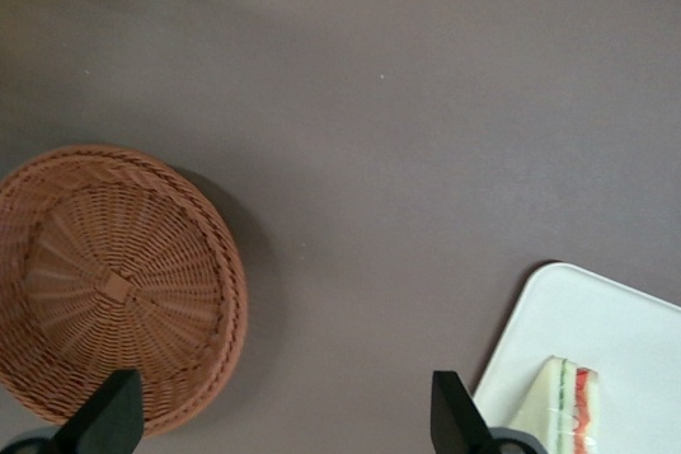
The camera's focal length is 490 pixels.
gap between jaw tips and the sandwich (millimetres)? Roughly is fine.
400 millimetres, roughly.

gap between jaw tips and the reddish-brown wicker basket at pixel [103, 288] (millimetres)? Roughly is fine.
416 millimetres, roughly.

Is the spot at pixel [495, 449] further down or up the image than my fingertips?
In the image, the spot at pixel [495, 449] appears further down.

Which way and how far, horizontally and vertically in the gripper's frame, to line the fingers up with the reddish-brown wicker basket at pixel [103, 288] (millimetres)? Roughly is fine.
It's 220 millimetres to the left and 79 millimetres down in the gripper's frame.

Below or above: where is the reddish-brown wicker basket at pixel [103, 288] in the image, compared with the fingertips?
The reddish-brown wicker basket at pixel [103, 288] appears above the fingertips in the image.

